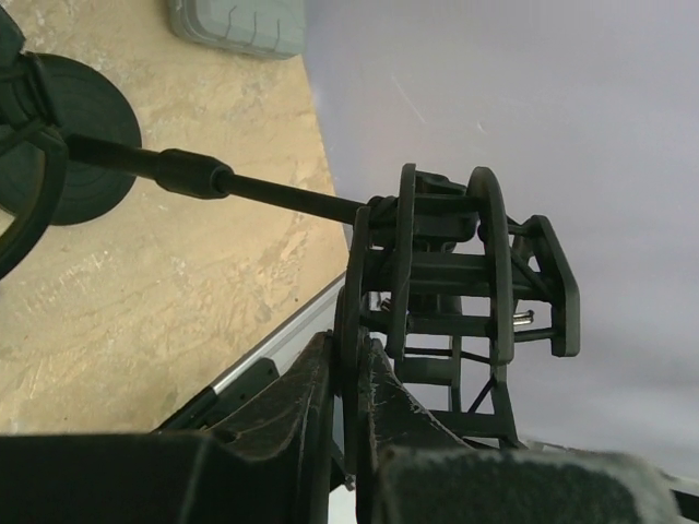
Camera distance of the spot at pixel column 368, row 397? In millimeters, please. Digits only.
92
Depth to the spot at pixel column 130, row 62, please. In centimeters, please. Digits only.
36.4
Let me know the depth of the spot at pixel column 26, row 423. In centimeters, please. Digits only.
34.1
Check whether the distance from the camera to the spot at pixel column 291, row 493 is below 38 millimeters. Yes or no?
No
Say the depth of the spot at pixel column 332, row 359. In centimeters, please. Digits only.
12.0
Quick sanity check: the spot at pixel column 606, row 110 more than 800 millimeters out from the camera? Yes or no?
No
